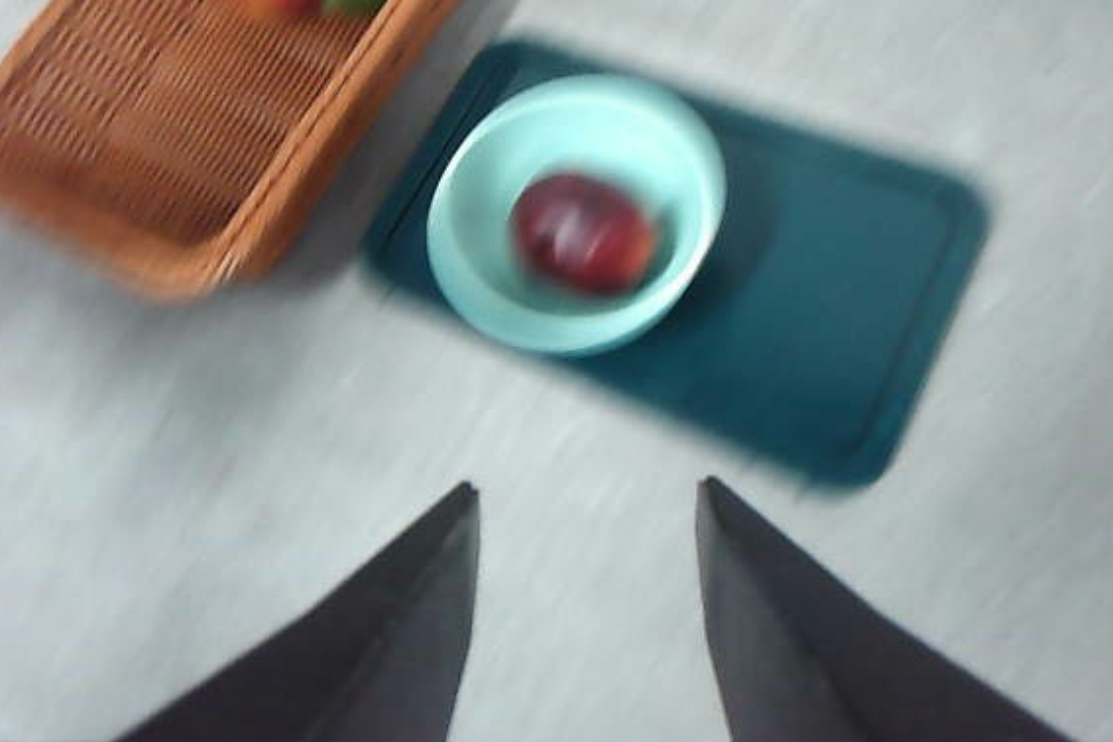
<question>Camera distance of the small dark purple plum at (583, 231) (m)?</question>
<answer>0.369</answer>
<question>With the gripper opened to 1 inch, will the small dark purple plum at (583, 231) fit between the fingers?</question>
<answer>Nope</answer>
